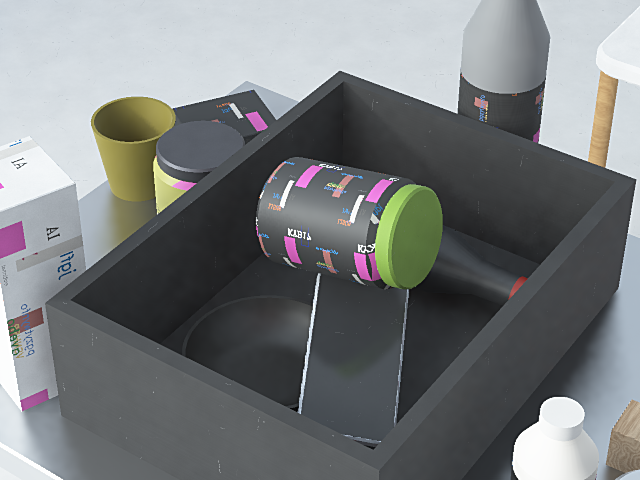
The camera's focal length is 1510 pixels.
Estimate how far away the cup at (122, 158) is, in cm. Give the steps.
True size ≈ 9.6 cm
Opposite edges: (113, 193), (139, 97)
Apparent size = √((139 − 113)² + (193 − 97)²) = 99 px
Distance = focal length × true size / apparent size = 1510 × 9.6 / 99 = 146.4 cm
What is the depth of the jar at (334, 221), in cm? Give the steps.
True size ≈ 15.0 cm
Opposite edges: (257, 206), (440, 242)
Apparent size = √((440 − 257)² + (242 − 206)²) = 187 px
Distance = focal length × true size / apparent size = 1510 × 15.0 / 187 = 121.1 cm
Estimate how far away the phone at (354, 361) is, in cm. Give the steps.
True size ≈ 7.7 cm
Opposite edges: (306, 354), (401, 368)
Apparent size = √((401 − 306)² + (368 − 354)²) = 96 px
Distance = focal length × true size / apparent size = 1510 × 7.7 / 96 = 121.1 cm
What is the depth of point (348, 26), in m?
3.149
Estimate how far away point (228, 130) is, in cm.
136.3
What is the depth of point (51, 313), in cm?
114.4
